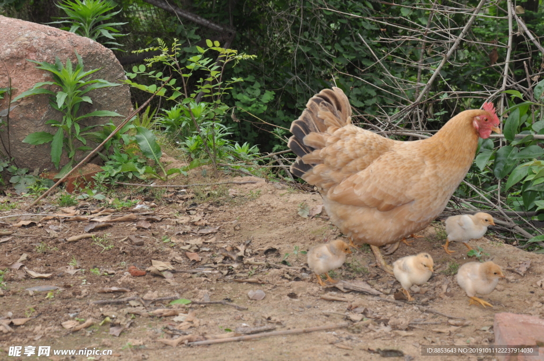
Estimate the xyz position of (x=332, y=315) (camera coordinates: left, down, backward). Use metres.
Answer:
(-0.45, 0.99, -3.15)

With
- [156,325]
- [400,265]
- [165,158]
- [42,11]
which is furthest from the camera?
[42,11]

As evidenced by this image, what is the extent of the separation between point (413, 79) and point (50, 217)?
23.3ft

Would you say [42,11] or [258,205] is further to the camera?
[42,11]

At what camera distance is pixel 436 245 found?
4.36 m

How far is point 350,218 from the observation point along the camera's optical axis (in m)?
3.90

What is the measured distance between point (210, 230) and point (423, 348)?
263 centimetres

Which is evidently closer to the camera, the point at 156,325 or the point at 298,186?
the point at 156,325

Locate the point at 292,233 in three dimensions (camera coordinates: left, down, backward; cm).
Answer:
(-22, 57, -461)

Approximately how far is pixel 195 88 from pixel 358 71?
11.2ft

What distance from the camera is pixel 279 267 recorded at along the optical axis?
3.92 metres

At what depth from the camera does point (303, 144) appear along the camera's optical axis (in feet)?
13.8

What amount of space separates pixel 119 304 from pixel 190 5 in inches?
273

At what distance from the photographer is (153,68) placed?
895 centimetres

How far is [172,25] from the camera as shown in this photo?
27.6 feet

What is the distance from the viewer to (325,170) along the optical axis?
4016 mm

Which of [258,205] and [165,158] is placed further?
[165,158]

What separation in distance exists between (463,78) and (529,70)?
3.61ft

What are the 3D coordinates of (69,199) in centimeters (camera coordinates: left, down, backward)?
(231, 22, -487)

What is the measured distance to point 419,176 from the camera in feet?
12.1

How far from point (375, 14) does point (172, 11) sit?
3872mm

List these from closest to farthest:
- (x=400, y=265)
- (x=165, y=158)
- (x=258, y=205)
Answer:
(x=400, y=265)
(x=258, y=205)
(x=165, y=158)

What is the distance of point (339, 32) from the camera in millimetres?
8461
